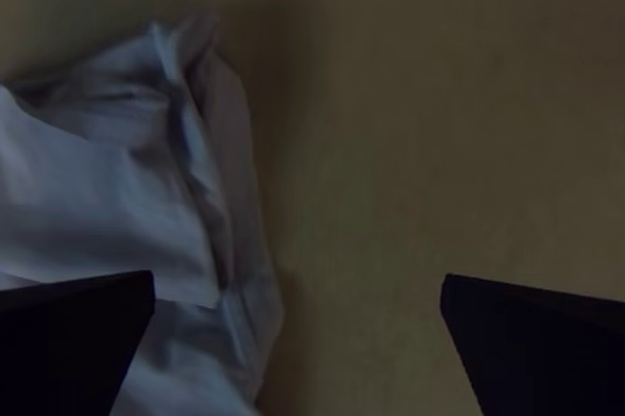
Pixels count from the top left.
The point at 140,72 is 1.8 cm above the tabletop.
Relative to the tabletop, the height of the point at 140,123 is 3.2 cm.
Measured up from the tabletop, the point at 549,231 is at 0.0 cm.
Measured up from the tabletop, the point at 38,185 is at 1.7 cm.
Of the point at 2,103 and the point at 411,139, the point at 411,139 is lower.
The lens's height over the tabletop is 23.8 cm.
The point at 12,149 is 1.9 cm above the tabletop.
